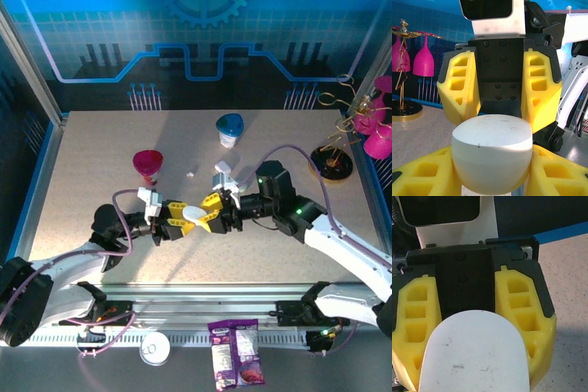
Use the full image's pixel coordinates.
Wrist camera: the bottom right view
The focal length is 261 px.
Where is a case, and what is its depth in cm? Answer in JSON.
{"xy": [475, 387], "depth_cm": 8.9}
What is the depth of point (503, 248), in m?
0.154
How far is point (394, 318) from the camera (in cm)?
12.6
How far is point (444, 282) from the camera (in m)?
0.164
